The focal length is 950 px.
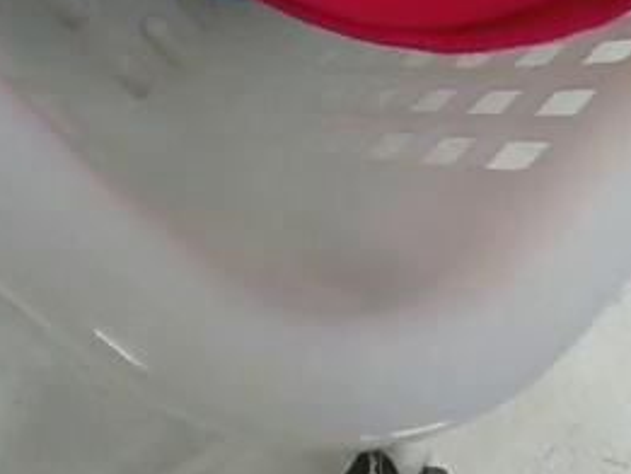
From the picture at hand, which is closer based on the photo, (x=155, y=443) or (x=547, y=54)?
(x=547, y=54)

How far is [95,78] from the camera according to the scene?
189mm

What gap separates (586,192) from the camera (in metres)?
0.11

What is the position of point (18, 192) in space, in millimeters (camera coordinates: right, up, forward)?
(-25, 3, 84)

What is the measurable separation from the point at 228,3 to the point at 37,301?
0.12 meters

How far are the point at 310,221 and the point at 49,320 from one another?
0.180ft

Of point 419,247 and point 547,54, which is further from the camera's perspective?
point 547,54

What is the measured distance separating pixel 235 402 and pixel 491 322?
28 mm

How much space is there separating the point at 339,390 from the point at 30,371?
4.23 inches

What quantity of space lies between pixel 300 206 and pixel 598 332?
4.72 inches

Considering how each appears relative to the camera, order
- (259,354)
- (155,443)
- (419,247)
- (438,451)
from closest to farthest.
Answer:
(259,354), (419,247), (155,443), (438,451)

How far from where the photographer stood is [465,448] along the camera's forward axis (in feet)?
0.71

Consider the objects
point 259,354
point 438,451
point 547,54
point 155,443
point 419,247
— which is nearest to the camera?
point 259,354

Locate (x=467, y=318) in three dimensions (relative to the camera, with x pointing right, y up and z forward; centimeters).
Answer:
(1.6, -0.8, 9.9)

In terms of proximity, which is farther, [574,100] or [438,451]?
[438,451]

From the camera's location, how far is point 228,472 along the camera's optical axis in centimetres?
19.6

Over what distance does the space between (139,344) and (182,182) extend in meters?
0.09

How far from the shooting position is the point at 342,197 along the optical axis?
0.453 feet

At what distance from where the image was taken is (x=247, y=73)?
194mm

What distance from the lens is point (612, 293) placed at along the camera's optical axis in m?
0.10

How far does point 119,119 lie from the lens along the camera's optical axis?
0.19m

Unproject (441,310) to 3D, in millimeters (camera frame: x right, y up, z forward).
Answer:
(13, -8, 99)

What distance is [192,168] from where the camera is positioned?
180 mm
